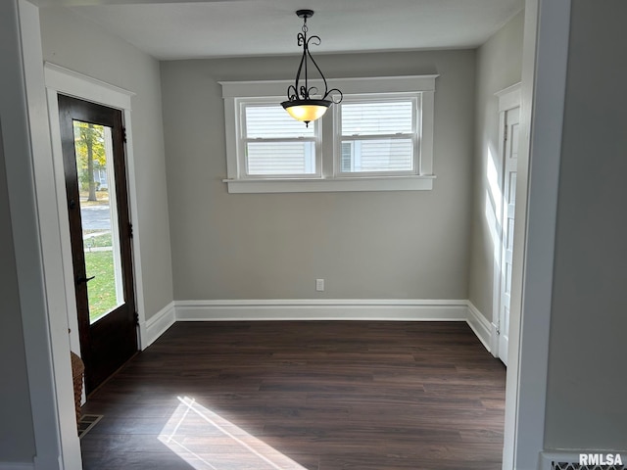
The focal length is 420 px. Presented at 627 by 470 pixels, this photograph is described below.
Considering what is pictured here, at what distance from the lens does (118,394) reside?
306cm

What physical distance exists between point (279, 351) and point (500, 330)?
190 cm

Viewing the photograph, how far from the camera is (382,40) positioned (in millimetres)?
3668

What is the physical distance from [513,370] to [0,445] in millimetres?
2514

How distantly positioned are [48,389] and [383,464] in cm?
175

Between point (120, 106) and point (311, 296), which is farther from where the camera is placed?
point (311, 296)

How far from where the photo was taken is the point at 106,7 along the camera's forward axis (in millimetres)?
2785

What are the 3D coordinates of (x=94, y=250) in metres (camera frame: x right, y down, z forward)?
(-1.66, 0.11, 3.15)

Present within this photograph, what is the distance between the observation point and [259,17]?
304 cm

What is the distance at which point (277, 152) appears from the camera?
169 inches

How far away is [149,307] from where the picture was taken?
13.1ft

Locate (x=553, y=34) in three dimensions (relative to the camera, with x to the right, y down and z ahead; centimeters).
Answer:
(95, -80, 166)

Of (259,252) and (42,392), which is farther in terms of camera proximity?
(259,252)

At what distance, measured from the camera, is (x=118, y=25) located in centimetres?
315

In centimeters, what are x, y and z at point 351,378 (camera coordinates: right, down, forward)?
(29, 111, 322)

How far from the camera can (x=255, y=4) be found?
2.79 m

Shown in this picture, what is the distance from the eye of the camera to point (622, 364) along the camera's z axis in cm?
184

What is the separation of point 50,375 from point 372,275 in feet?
10.0

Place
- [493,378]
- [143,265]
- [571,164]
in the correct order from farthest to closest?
[143,265], [493,378], [571,164]

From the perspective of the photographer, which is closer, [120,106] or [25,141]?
[25,141]

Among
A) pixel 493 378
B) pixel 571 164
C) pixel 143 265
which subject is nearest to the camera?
pixel 571 164

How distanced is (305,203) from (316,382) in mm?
1852

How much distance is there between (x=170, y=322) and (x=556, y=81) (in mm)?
4034
